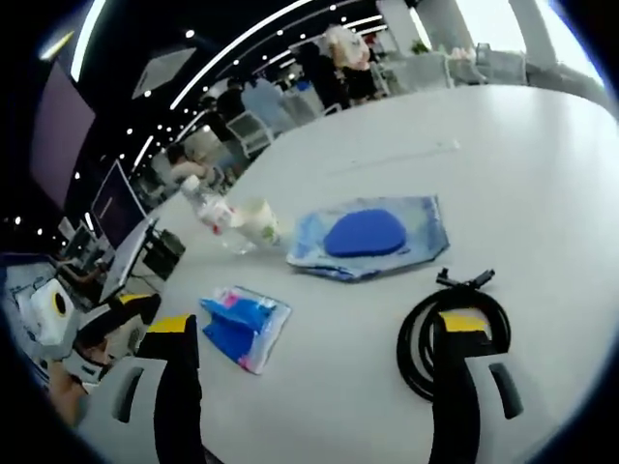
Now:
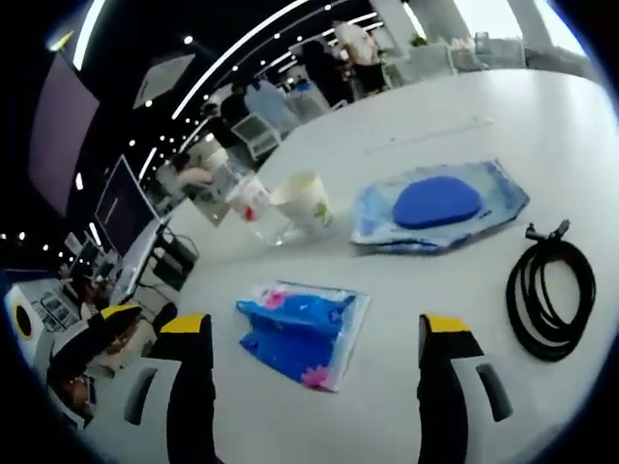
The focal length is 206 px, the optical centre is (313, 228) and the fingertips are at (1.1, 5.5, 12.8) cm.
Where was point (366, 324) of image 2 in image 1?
[285, 329]
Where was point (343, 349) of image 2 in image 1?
[265, 344]
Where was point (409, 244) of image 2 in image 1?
[329, 270]
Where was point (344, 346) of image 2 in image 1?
[266, 342]
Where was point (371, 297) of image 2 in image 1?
[293, 309]
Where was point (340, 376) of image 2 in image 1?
[262, 363]
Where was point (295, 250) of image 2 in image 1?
[253, 260]
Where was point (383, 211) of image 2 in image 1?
[318, 237]
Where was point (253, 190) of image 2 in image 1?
[219, 211]
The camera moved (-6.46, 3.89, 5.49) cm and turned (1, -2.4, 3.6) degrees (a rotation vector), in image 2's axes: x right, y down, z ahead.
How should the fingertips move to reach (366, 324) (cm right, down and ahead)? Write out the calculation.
In image 1: (285, 329)
Lens distortion: too large to triangulate
Depth by eye ≈ 17.0 cm
Right of the camera ≈ 4.9 cm
Down from the camera ≈ 8.9 cm
Offset = (right, down, depth) - fingertips = (4.9, 8.9, 17.0) - (1.1, 5.5, 12.8) = (3.8, 3.4, 4.2) cm
Would the fingertips close on that exact spot? no
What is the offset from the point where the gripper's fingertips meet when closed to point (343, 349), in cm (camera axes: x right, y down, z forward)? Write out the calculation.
In image 1: (265, 344)
Lens distortion: too large to triangulate
Depth by eye ≈ 14.7 cm
Right of the camera ≈ 2.5 cm
Down from the camera ≈ 10.0 cm
Offset = (right, down, depth) - fingertips = (2.5, 10.0, 14.7) - (1.1, 5.5, 12.8) = (1.4, 4.5, 1.9) cm
Would the fingertips close on that exact spot? no
